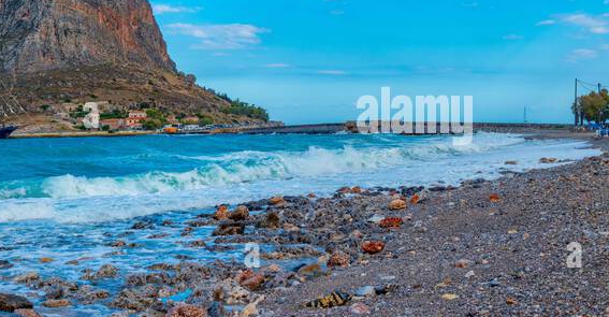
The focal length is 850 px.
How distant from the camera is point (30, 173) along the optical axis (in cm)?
4219

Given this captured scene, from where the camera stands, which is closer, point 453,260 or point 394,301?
point 394,301

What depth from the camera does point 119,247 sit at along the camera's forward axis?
17.2m

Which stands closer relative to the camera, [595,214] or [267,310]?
[267,310]

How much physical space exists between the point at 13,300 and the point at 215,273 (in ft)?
10.6

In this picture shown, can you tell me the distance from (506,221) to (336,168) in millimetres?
31565

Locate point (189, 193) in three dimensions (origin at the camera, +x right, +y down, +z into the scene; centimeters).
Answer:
(-406, 128, 3152)

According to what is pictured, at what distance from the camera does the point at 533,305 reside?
27.8ft

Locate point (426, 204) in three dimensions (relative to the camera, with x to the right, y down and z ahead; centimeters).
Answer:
(326, 123, 2240)

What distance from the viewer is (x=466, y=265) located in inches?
454

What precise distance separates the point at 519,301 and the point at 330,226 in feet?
37.0

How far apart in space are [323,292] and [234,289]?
1.43 metres

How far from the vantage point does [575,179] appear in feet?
77.4

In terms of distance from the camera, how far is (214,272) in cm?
1382

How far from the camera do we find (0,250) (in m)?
17.1

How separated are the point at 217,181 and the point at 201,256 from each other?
875 inches

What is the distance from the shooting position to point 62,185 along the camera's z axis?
1310 inches

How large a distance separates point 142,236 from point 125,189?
15037 mm

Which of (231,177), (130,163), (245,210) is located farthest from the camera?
(130,163)

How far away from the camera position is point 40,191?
32444 millimetres

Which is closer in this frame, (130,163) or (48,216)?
(48,216)

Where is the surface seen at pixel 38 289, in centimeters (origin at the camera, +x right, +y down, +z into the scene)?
(-378, 189, 1285)

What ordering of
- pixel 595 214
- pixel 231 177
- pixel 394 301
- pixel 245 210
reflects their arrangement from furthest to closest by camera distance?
pixel 231 177 → pixel 245 210 → pixel 595 214 → pixel 394 301
